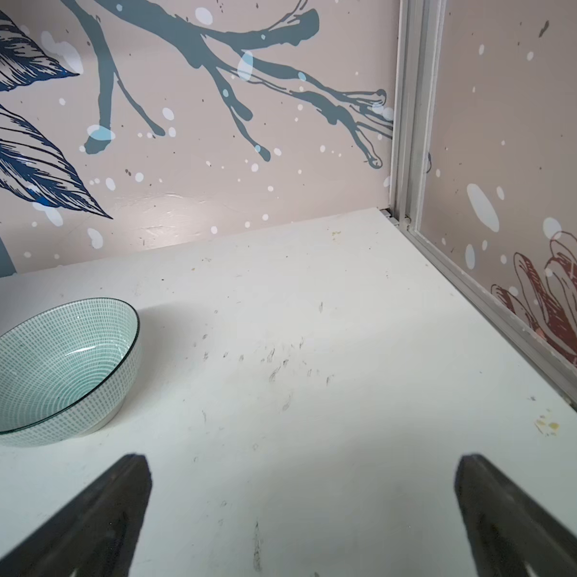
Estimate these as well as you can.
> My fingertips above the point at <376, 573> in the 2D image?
yes
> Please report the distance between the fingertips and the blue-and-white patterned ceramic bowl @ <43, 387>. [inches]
10 in
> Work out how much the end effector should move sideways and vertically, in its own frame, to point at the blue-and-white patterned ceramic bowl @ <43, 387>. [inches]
left 8 in and down 3 in
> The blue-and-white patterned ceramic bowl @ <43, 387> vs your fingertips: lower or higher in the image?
higher
